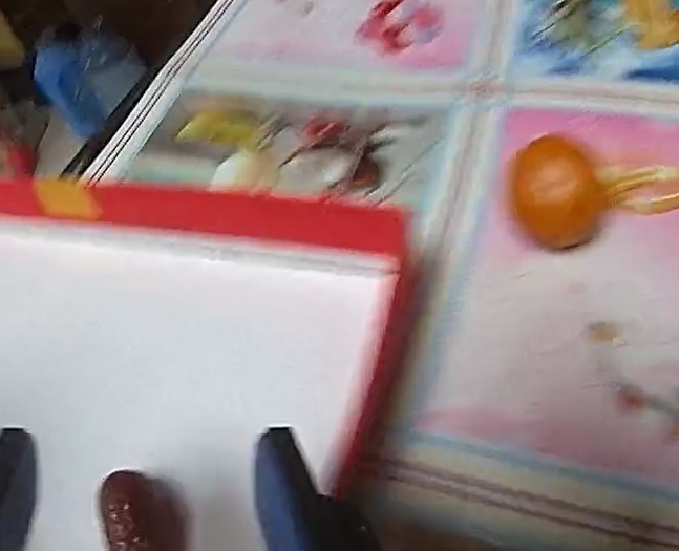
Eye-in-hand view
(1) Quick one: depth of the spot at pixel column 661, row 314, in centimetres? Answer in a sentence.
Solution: It's about 16.5 cm away.
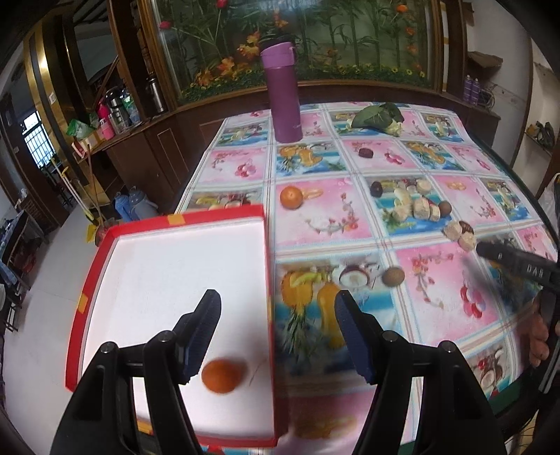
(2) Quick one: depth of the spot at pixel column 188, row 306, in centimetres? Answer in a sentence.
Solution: It's about 21.0 cm away.
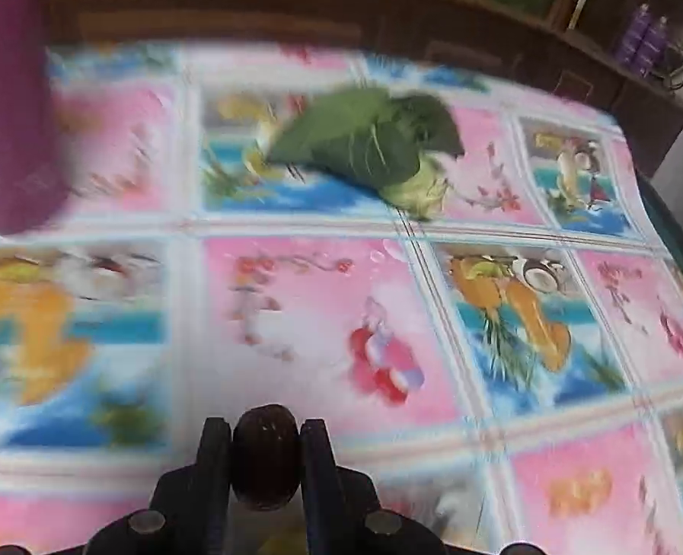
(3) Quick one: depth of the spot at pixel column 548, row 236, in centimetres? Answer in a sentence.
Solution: It's about 35.8 cm away.
